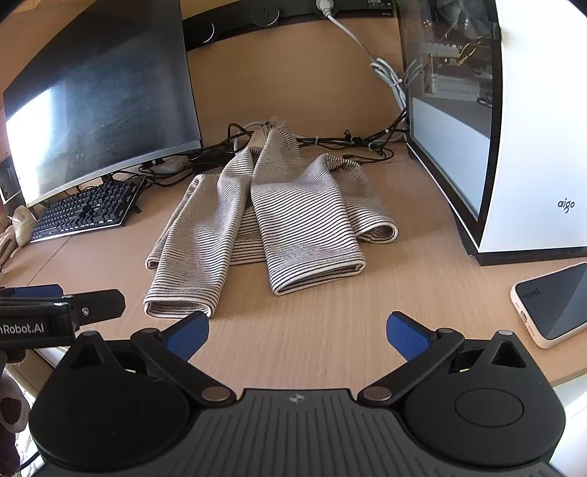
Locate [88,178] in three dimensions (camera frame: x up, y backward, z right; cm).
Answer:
(17.2, -47.9, -47.9)

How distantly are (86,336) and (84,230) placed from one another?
0.531 meters

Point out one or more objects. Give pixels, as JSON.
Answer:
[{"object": "white glass-sided computer case", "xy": [514, 128]}, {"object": "phone", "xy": [554, 305]}]

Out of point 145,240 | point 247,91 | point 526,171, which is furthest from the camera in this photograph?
point 247,91

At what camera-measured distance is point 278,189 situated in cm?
32.5

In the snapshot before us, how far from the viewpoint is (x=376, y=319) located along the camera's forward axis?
0.702 ft

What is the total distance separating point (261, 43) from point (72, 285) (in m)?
0.567

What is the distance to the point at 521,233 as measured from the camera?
203 millimetres

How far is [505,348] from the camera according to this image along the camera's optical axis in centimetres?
7.1

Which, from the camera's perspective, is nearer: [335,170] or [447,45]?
[447,45]

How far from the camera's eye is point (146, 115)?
392mm

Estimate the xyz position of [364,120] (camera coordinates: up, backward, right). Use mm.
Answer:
(281, -526, 138)

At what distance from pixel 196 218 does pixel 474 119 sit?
34.1 centimetres

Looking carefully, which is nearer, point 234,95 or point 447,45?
point 447,45

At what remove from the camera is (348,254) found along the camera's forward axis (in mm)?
252

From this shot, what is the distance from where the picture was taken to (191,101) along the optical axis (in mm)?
372

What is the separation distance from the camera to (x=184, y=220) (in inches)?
13.08

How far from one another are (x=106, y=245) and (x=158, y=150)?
0.189 meters
